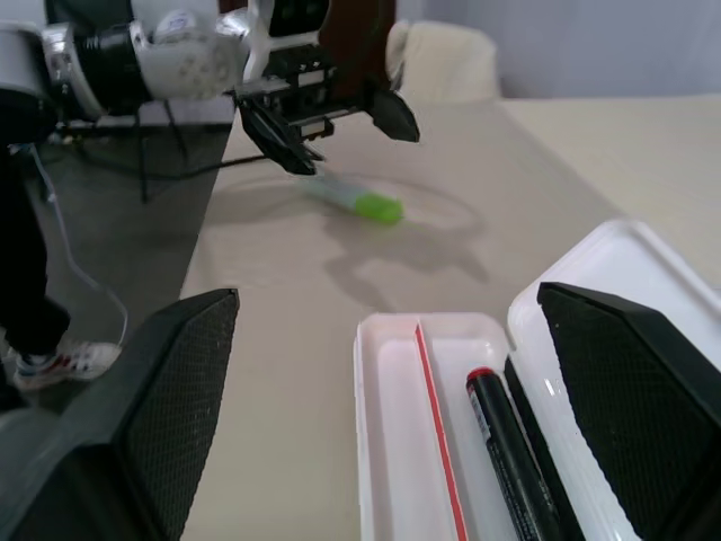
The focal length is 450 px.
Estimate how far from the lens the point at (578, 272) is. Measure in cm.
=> About 24.2cm.
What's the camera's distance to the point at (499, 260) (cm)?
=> About 35.3cm.
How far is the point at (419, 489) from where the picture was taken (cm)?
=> About 20.6cm.
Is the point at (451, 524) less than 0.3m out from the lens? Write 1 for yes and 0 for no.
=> 1
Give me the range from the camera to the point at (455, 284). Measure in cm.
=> About 33.0cm.
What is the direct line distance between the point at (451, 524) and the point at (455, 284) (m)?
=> About 0.173m.
